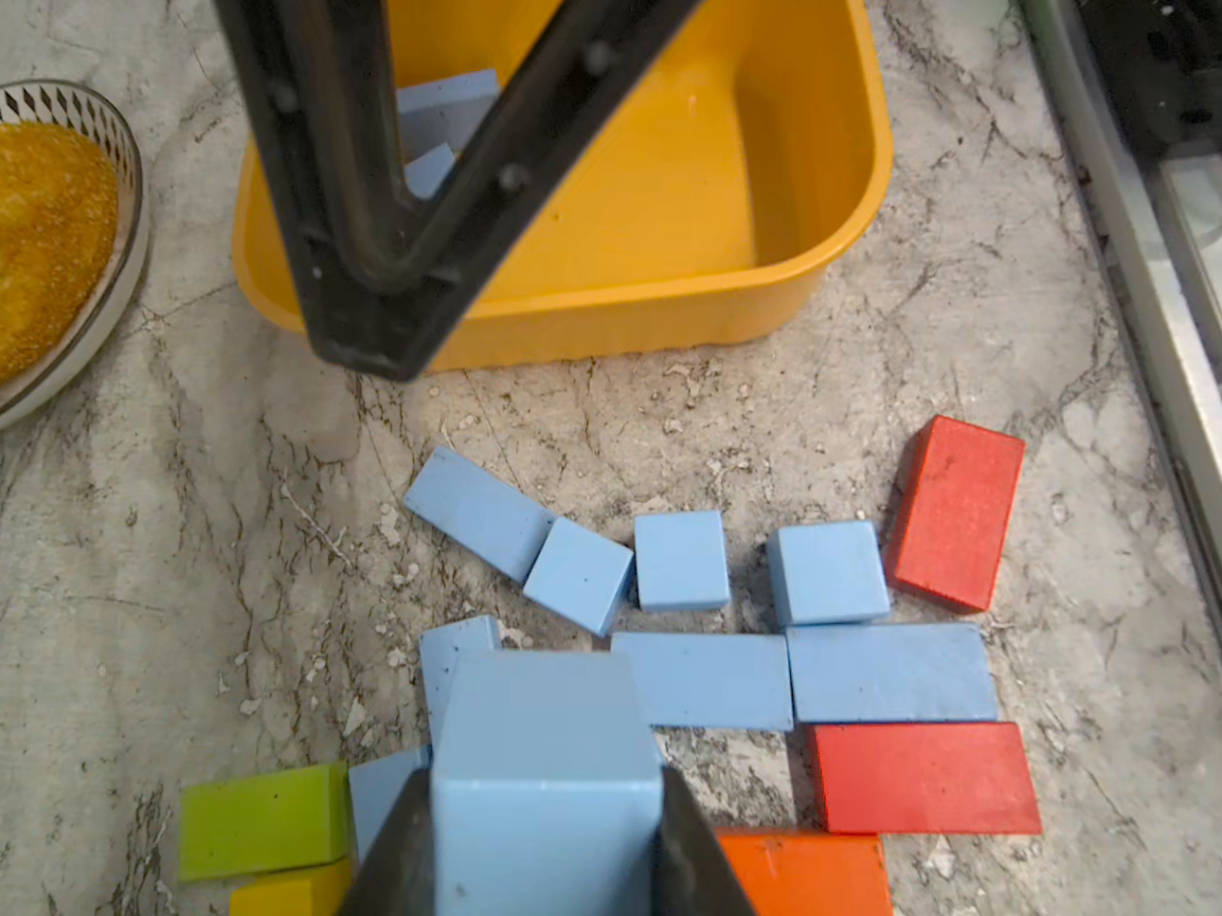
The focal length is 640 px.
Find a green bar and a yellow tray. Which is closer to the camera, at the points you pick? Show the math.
Green bar: at (260, 823), depth ≈ 22.0 cm
Yellow tray: at (728, 184), depth ≈ 27.9 cm
Depths: 22.0 < 27.9
Closer: green bar
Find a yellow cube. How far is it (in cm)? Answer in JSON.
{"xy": [286, 907], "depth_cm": 20.0}
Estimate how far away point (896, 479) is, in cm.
23.2
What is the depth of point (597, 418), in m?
0.260
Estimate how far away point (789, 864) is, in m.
0.190
